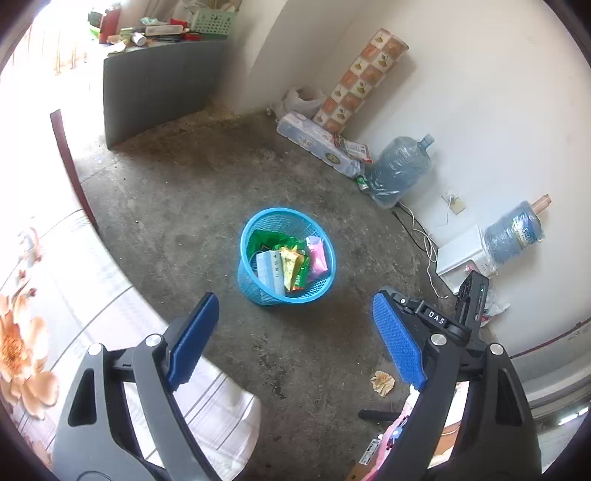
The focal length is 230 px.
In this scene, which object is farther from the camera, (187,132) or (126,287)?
(187,132)

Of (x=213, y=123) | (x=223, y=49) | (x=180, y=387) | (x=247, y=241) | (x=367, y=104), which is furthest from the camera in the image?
(x=367, y=104)

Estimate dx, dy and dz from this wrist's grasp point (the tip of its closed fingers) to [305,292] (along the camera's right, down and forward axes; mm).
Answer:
(22, 117, 469)

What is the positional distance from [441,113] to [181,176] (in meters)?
1.36

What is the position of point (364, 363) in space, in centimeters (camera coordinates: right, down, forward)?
(24.3, 46.4, 71.0)

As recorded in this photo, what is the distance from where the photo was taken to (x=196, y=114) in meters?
0.95

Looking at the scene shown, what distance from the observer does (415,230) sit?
4.351ft

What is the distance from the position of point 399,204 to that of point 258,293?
45.82 inches

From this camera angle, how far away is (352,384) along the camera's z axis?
0.65 m

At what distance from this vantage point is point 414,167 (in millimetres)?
1033

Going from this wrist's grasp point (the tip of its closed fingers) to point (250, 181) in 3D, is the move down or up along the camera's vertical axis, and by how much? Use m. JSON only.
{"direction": "up", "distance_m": 0.256}

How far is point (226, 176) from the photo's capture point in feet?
2.77

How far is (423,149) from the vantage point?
1.03 metres

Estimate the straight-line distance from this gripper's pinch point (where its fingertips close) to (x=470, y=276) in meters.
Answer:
0.27

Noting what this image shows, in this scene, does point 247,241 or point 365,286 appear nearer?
point 247,241

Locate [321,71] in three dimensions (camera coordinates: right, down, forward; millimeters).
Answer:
(158, -1067, 1191)

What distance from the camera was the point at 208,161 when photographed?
2.747 ft

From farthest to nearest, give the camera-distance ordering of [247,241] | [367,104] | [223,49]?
[367,104]
[223,49]
[247,241]

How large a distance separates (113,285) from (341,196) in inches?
42.32

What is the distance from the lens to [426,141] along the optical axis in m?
0.99

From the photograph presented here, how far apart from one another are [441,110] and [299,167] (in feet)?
2.97

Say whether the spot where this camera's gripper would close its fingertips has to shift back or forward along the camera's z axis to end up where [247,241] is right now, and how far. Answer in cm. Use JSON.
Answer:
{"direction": "forward", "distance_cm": 39.9}

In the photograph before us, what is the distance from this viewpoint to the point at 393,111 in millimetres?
1114

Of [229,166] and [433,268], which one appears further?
[433,268]

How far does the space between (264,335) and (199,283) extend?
0.798 ft

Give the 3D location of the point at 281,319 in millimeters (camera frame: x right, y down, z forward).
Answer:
(-48, 257, 669)

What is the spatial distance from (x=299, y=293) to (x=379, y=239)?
64.7 cm
